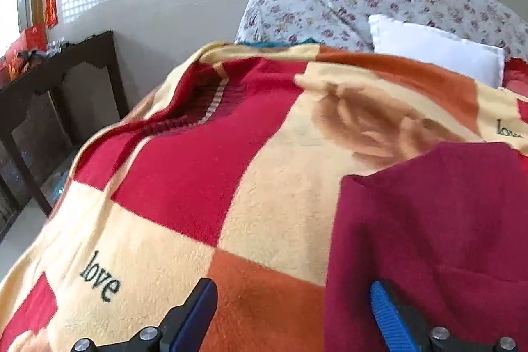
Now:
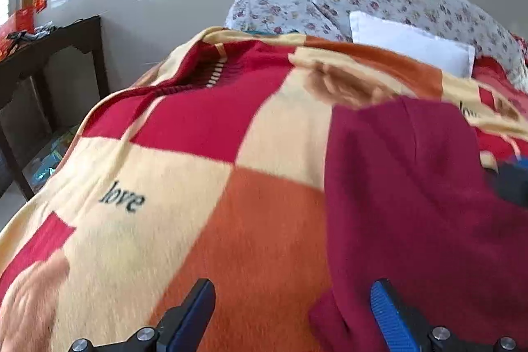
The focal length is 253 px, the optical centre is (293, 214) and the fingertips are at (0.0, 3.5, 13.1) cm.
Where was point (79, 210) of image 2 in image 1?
[64, 278]
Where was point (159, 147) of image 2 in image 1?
[138, 212]
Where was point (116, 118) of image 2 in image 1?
[103, 163]
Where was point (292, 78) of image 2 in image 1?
[298, 108]
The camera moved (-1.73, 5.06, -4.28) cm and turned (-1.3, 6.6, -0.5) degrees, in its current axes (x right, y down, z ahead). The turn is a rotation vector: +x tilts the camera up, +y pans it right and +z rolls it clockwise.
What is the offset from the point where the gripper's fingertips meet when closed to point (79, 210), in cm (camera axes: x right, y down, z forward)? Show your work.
Same point in image 1: (64, 278)
Lens distortion: too large to triangulate
Depth by eye ≈ 15.3 cm
Right of the camera ≈ -17.7 cm
Down from the camera ≈ -0.3 cm
From the fingertips = (right, down, depth) - fingertips = (-17.7, -0.3, 15.3) - (0.0, 3.5, 13.1) = (-17.7, -3.8, 2.2) cm
Between the fingers? no
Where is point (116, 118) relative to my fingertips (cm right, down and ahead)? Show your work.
Same point in image 1: (103, 163)
Lens distortion: large, but it has little effect on this depth
Corrected for the turn = (103, 163) rotated by (1.3, -6.6, 0.5) degrees = (52, 149)
Parallax in x = 52 - 116 = -64 px
Pixels from centre = 52 - 293 = -241 px
Depth = (focal length × move right - pixels from centre × move ahead) / parallax = (253 × (-1.73) - (-241) × (-4.28)) / (-64) = (-437.69 - 1031.48) / (-64) = -1469.17 / (-64) = 23.0 cm
Right of the camera ≈ -21.0 cm
Down from the camera ≈ -11.4 cm
From the fingertips = (right, down, depth) - fingertips = (-21.0, -11.4, 23.0) - (0.0, 3.5, 13.1) = (-21.0, -14.9, 9.9) cm
Between the fingers? no
